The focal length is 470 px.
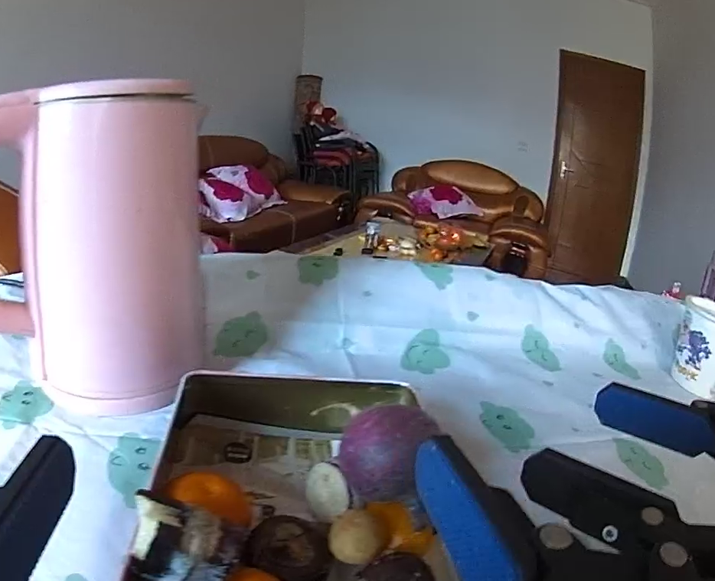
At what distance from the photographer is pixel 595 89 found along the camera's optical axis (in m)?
3.704

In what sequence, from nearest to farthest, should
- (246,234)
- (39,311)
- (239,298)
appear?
(39,311)
(239,298)
(246,234)

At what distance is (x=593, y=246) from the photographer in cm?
407.2

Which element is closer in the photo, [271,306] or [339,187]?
[271,306]

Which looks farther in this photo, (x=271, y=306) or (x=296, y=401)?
(x=271, y=306)

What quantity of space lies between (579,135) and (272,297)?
4.330 m

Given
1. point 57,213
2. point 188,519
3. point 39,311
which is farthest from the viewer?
point 39,311

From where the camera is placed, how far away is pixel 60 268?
25.2 cm

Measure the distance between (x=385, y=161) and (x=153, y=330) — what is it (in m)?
4.409

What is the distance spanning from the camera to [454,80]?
160.95 inches

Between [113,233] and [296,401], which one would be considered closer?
[113,233]

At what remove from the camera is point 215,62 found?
10.788 ft

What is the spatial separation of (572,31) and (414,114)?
1862 mm

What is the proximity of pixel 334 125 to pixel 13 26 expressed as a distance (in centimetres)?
299.4

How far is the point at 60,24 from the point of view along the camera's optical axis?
194.3 cm

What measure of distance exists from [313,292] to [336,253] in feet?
4.871

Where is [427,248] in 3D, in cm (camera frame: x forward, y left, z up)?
(218.1, -33.3, 19.6)

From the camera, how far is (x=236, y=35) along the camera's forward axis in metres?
3.436

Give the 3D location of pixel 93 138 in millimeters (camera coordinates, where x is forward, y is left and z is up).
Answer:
(234, 150, 94)

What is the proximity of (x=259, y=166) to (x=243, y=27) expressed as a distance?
4.219ft

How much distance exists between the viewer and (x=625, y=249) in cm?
397.6

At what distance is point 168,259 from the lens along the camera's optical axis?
295 millimetres

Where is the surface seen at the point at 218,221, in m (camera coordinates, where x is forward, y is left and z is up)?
(2.468, 0.752, 0.384)
